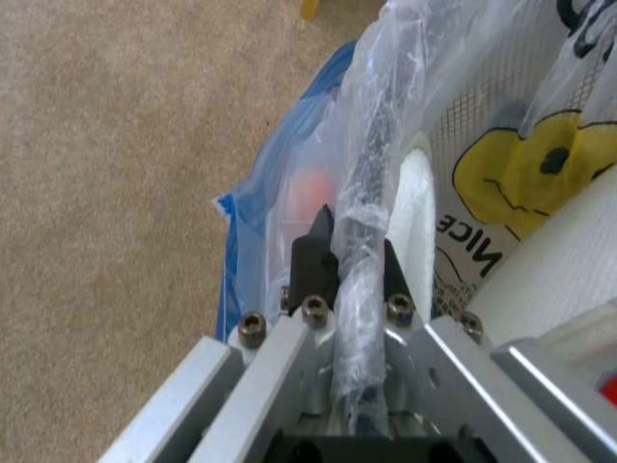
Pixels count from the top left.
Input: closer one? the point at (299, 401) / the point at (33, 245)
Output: the point at (299, 401)
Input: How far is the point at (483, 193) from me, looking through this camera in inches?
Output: 7.5 inches
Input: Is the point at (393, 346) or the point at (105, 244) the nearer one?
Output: the point at (393, 346)
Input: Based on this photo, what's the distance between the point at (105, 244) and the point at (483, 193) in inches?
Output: 15.8 inches
